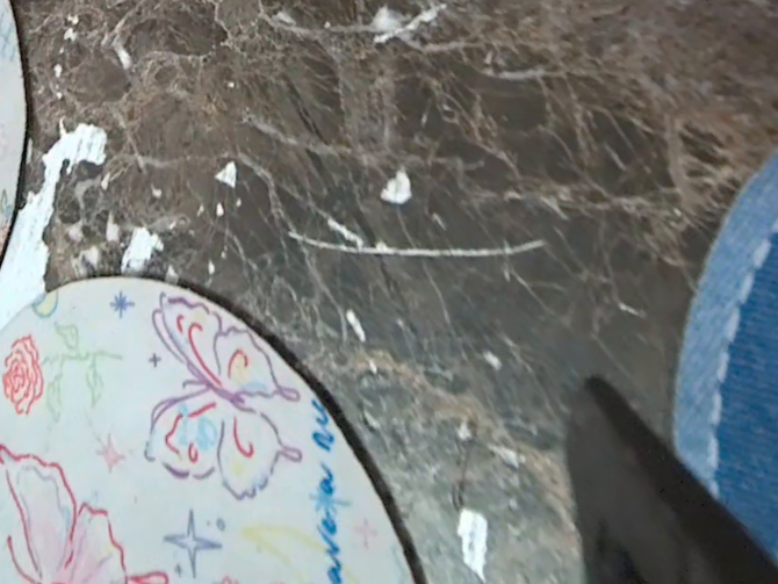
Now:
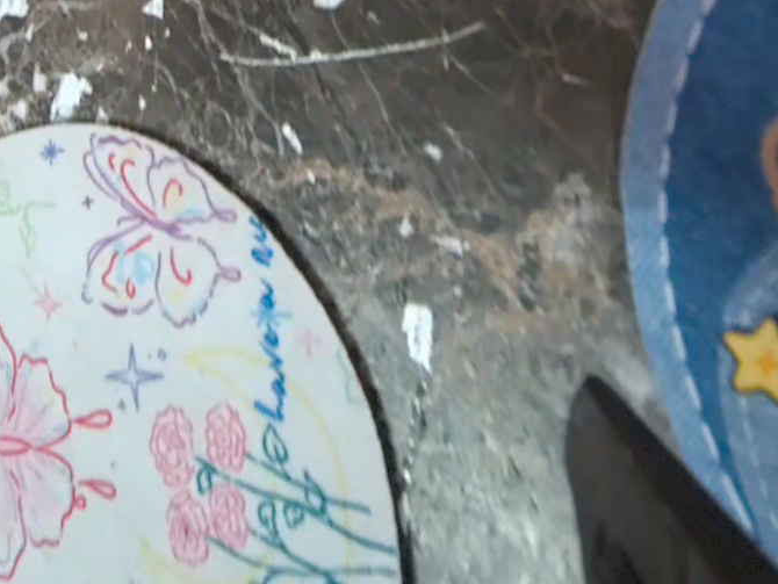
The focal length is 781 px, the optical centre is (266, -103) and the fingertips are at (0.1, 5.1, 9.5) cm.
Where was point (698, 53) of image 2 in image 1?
[749, 306]
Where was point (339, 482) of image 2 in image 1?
out of view
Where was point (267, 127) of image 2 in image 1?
[332, 310]
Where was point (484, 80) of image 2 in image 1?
[543, 298]
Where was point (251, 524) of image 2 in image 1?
out of view
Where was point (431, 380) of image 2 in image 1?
out of view
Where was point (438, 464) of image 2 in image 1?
out of view
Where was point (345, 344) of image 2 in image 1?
[401, 540]
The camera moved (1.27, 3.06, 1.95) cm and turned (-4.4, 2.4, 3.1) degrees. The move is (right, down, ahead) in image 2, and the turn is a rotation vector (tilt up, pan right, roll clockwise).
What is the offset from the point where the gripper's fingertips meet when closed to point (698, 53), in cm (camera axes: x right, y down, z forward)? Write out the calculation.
Match in image 1: (749, 306)
Lens distortion: small, but non-square pixels can throw off triangulation
Estimated depth ≈ 13.9 cm
Right of the camera ≈ 7.7 cm
Down from the camera ≈ 2.6 cm
Offset = (right, down, depth) - fingertips = (7.7, 2.6, 13.9) - (0.1, 5.1, 9.5) = (7.6, -2.5, 4.4) cm
Between the fingers? no
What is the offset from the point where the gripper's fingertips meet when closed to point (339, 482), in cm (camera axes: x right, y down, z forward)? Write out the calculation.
Match in image 1: out of view, so can't triangulate
Estimated depth ≈ 16.5 cm
Right of the camera ≈ 1.5 cm
Down from the camera ≈ 11.5 cm
Offset = (right, down, depth) - fingertips = (1.5, 11.5, 16.5) - (0.1, 5.1, 9.5) = (1.4, 6.4, 7.0) cm
Between the fingers? no
